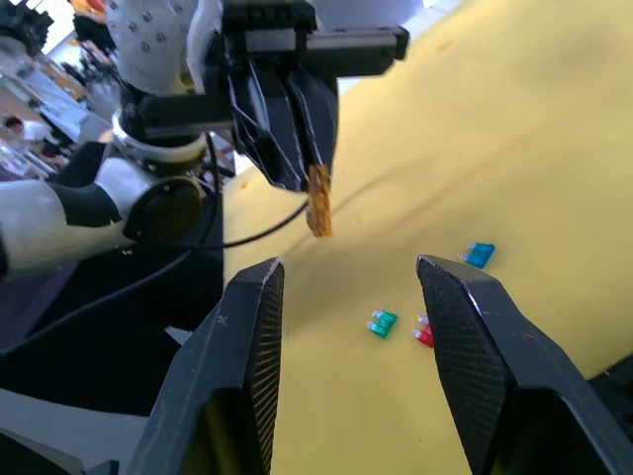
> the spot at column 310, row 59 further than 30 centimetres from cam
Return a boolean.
False
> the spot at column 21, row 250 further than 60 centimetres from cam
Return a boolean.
False
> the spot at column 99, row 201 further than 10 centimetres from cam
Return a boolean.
True
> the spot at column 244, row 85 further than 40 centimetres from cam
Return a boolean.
False
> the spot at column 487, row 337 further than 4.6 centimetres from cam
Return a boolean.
True
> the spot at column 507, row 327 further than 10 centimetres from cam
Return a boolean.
False
